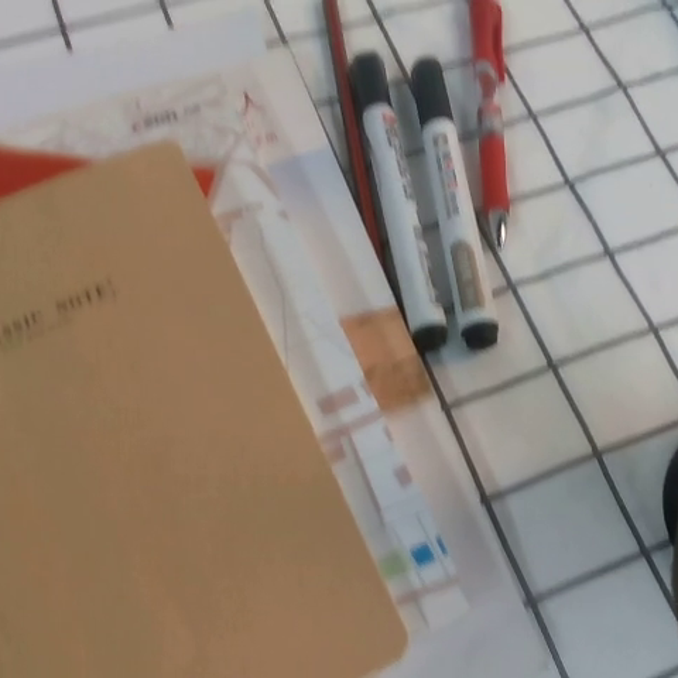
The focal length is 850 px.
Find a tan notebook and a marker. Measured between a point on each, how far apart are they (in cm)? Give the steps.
Tan notebook: pixel (171, 536), depth ≈ 27.8 cm
Marker: pixel (472, 297), depth ≈ 34.2 cm
Offset across the image ≈ 13.0 cm
Depth offset = 34.2 − 27.8 = 6.4 cm
Straight-line distance = √(offset across the image² + depth offset²) = √(13.0² + 6.4²) = 14.5 cm
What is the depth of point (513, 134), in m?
0.397
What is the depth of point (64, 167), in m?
0.339
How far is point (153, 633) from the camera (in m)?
0.266
